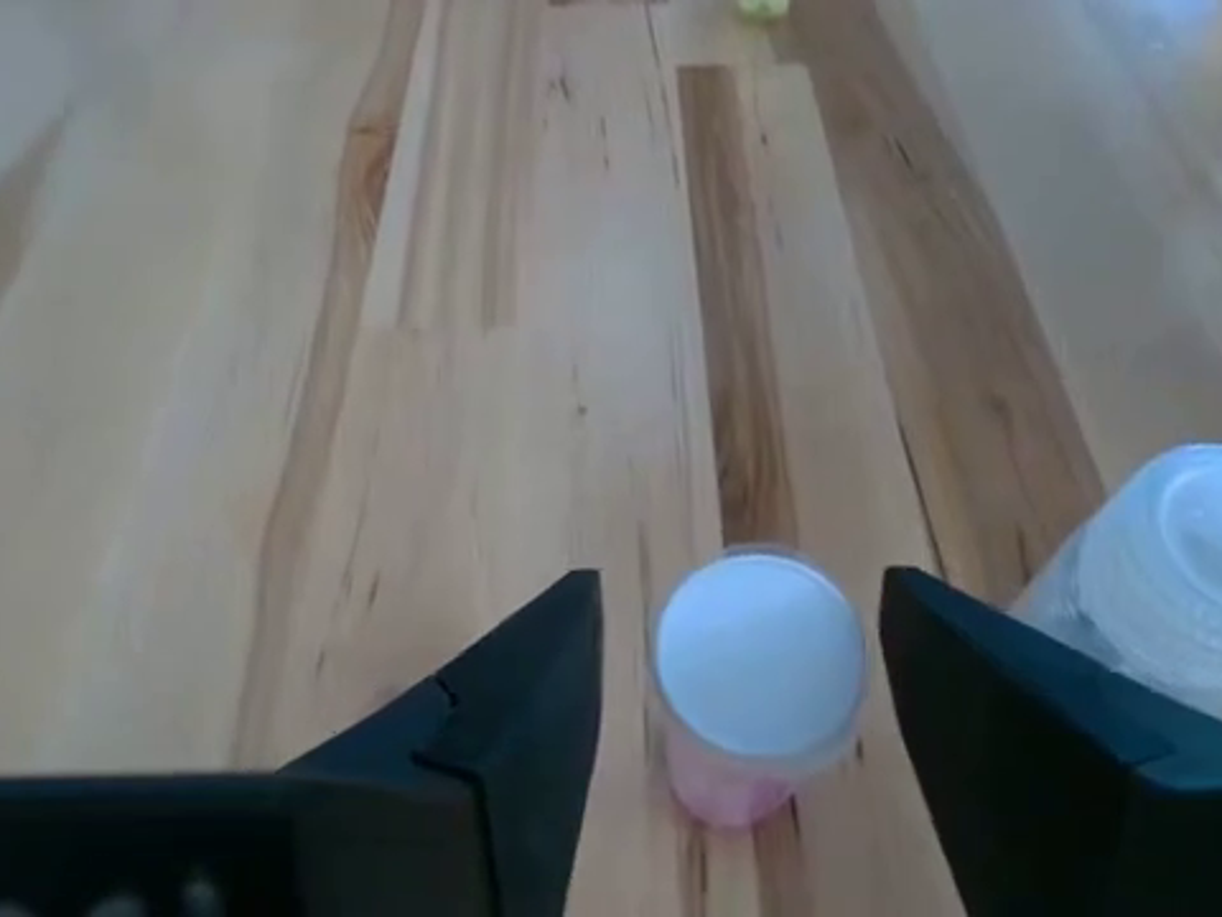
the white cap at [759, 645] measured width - 2.5 centimeters
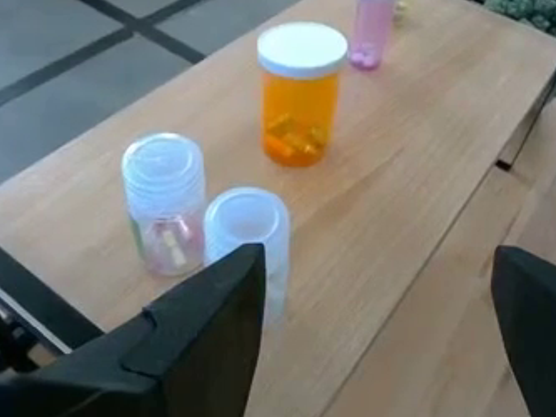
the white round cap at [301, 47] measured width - 4.4 centimeters
